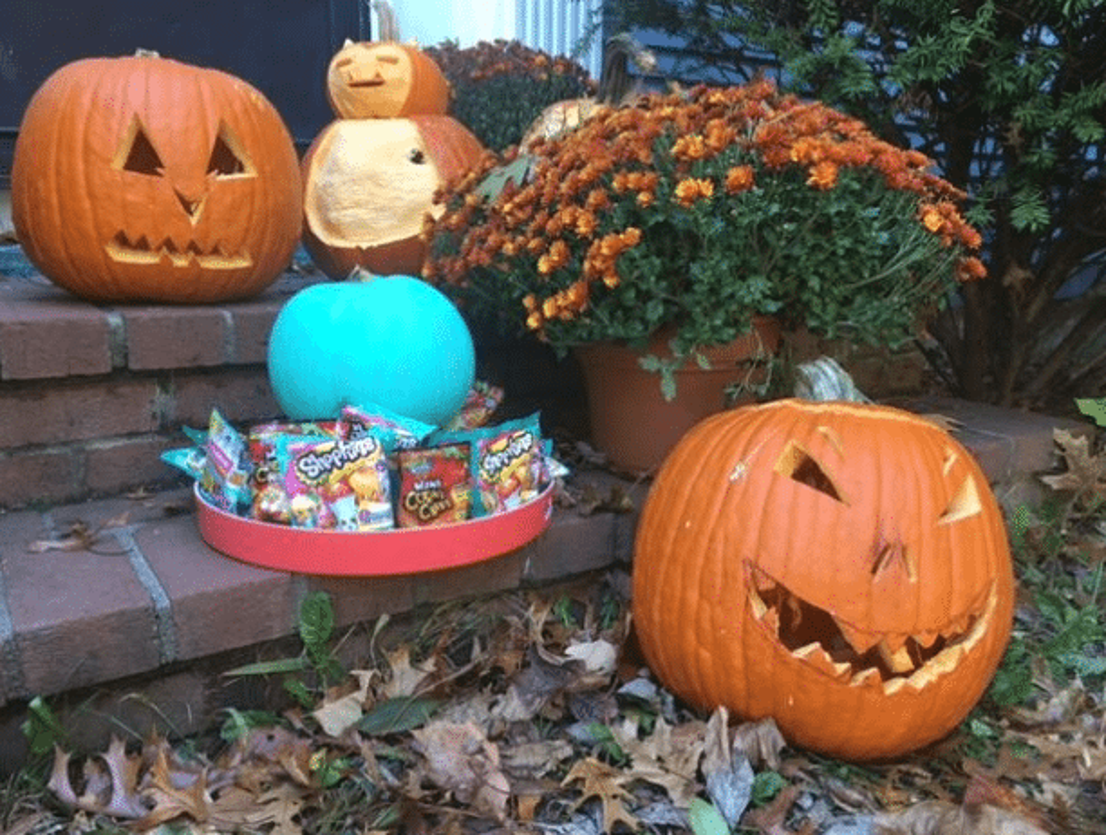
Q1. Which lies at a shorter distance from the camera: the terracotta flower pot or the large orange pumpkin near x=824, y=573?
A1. large orange pumpkin

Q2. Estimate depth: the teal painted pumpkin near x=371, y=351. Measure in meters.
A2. 1.48

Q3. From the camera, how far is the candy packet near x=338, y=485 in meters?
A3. 1.37

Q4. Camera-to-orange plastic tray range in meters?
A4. 1.37

